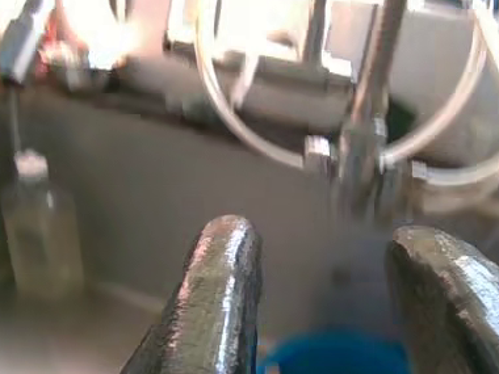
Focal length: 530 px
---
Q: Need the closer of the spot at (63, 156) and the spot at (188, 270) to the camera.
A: spot at (188, 270)
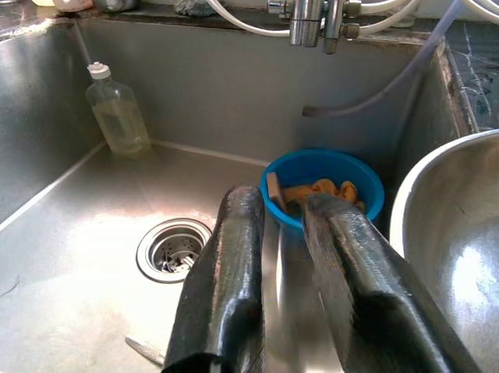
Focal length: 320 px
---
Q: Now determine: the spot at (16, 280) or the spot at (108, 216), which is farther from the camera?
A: spot at (108, 216)
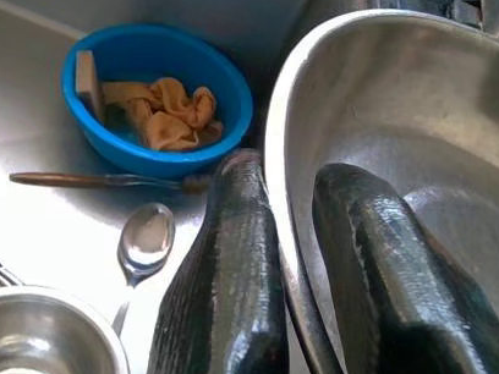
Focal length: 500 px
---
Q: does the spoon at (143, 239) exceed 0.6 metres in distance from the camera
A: No.
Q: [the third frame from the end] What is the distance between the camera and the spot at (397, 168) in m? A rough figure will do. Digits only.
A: 0.28
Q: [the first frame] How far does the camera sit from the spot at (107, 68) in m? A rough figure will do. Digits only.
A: 0.53
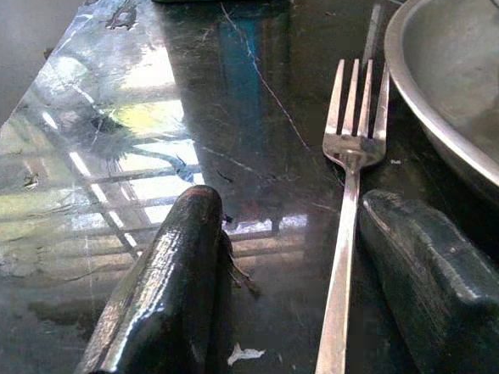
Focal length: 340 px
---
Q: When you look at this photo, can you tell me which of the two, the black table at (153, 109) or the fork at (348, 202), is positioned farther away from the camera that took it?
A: black table
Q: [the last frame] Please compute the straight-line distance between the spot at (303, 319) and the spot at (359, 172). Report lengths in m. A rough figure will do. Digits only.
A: 0.06
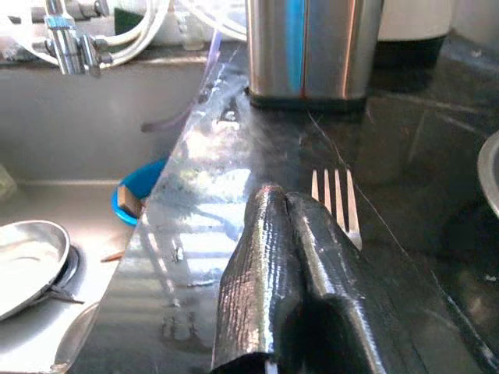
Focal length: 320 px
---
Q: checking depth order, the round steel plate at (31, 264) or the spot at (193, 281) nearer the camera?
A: spot at (193, 281)
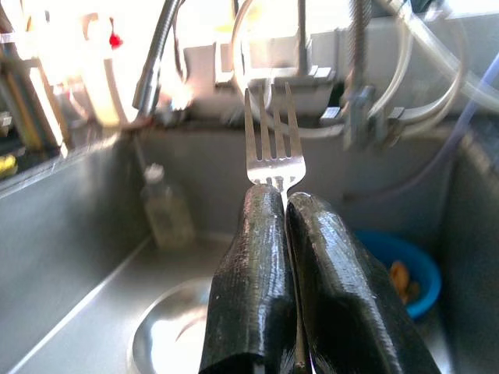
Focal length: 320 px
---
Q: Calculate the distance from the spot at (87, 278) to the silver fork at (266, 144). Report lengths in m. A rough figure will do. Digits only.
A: 0.48
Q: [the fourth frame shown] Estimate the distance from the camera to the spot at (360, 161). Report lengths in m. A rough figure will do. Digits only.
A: 0.12
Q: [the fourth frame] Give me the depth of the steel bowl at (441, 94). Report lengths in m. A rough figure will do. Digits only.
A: 0.12
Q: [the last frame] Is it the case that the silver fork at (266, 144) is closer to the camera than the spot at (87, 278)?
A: Yes.
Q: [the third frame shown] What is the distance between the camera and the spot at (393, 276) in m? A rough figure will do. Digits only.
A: 0.06
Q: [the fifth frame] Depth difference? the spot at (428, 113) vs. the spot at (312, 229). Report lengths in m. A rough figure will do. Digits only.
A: 0.19
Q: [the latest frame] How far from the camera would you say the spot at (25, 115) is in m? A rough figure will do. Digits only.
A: 0.49
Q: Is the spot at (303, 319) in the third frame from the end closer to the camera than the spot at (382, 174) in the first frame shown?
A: Yes.
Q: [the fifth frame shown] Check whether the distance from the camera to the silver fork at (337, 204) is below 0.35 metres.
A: Yes.
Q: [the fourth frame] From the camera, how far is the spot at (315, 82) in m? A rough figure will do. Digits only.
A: 0.16
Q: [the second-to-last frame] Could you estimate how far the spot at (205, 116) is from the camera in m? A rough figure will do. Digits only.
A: 0.28
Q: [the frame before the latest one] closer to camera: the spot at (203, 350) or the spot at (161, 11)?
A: spot at (203, 350)
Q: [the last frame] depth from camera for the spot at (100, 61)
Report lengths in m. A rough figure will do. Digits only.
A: 0.54
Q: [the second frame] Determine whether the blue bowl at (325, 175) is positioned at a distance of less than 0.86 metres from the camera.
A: Yes.
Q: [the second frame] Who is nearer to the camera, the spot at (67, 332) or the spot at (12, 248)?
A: spot at (67, 332)
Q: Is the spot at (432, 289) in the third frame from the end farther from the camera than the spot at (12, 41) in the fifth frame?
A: No.
